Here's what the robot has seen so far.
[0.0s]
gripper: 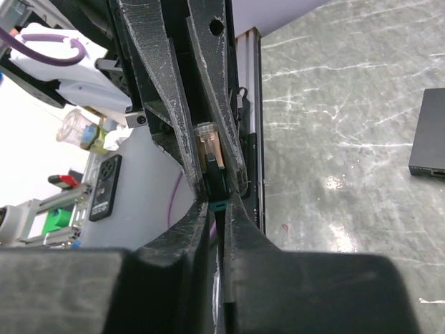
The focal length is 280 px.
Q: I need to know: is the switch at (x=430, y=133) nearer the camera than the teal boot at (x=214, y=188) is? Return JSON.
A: {"answer": false}
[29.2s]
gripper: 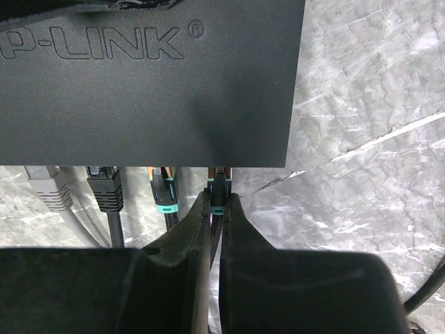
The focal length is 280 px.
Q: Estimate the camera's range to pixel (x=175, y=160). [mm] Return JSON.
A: {"answer_mm": 117}
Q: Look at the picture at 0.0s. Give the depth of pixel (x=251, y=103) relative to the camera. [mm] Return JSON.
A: {"answer_mm": 523}
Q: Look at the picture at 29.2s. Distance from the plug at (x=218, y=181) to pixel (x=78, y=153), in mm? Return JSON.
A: {"answer_mm": 60}
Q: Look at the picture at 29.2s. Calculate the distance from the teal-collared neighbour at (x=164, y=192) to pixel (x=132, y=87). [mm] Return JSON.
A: {"answer_mm": 56}
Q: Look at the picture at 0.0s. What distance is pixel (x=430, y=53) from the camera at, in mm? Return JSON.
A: {"answer_mm": 357}
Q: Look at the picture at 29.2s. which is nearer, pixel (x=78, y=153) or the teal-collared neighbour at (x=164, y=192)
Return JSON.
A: {"answer": "pixel (x=78, y=153)"}
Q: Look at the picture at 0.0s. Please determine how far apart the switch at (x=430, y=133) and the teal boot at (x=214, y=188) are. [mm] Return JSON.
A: {"answer_mm": 289}
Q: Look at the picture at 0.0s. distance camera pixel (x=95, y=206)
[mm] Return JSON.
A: {"answer_mm": 695}
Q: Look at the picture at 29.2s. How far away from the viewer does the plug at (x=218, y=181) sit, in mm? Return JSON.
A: {"answer_mm": 133}
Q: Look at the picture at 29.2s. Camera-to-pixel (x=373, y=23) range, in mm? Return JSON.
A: {"answer_mm": 113}
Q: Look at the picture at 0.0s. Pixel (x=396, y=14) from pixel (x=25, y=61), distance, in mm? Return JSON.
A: {"answer_mm": 534}
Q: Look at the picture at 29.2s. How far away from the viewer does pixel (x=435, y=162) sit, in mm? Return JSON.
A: {"answer_mm": 146}
